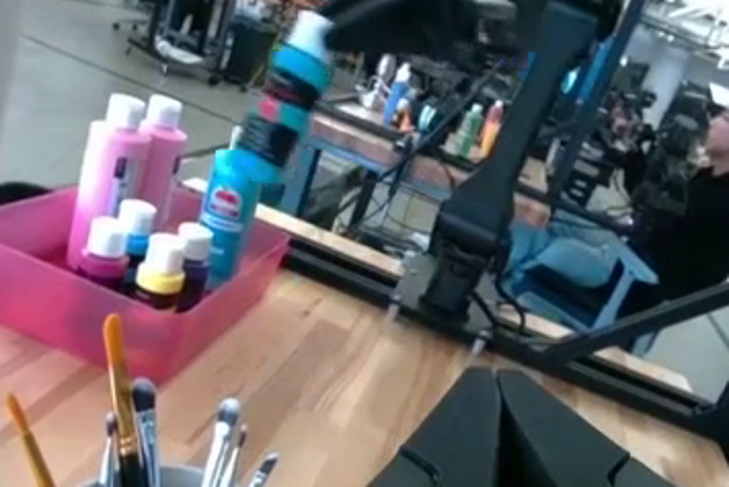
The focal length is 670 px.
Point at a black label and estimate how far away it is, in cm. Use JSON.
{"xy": [286, 87], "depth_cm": 38.2}
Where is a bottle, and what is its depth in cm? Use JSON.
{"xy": [116, 144], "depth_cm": 56.8}
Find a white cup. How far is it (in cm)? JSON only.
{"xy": [179, 477], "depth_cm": 28.4}
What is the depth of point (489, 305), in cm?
82.6
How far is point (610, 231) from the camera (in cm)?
194.8
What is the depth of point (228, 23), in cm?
488.0
